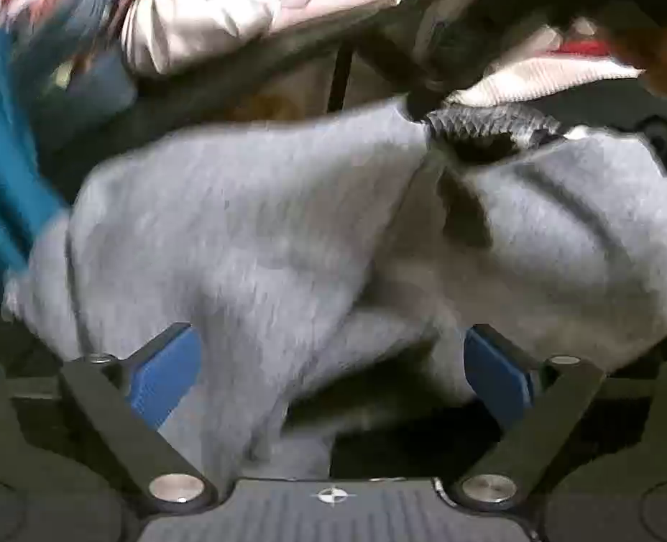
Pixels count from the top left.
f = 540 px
<question>Who is nearer to the camera, the spot at pixel column 486, row 128 or pixel column 149, row 143?</question>
<answer>spot at pixel column 486, row 128</answer>
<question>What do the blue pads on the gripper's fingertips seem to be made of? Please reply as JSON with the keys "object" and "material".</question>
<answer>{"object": "blue fingertip pads", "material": "rubber or soft plastic"}</answer>
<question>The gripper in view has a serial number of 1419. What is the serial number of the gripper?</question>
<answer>The gripper's serial number is 1419.</answer>
<question>What distance separates pixel column 271, row 47 from the camera? Report lengths in cm.</question>
<answer>55.8</answer>
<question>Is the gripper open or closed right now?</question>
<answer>The gripper is open, with a wide gap between its two fingers.</answer>
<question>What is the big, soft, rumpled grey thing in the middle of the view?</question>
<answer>It is a piece of grey fabric, probably a garment.</answer>
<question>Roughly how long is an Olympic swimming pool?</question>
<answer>50 metres</answer>
